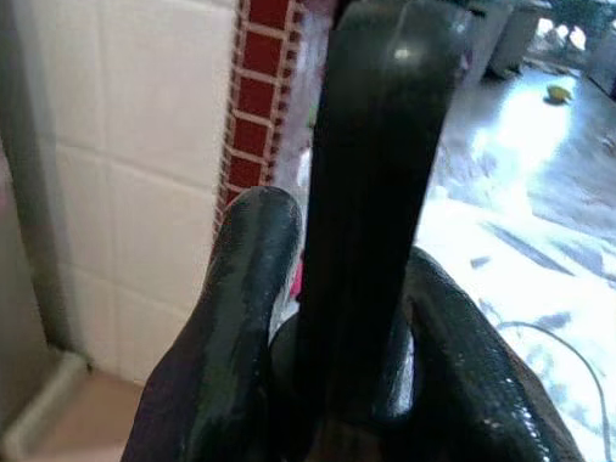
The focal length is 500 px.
Q: does pixel <306, 90> sit closer to the lens than pixel <60, 364> does
A: yes
Q: does pixel <46, 21> sit closer to the lens than pixel <3, 455> does
A: yes
Q: does pixel <72, 263> sit closer to the lens than pixel <122, 11> does
A: no
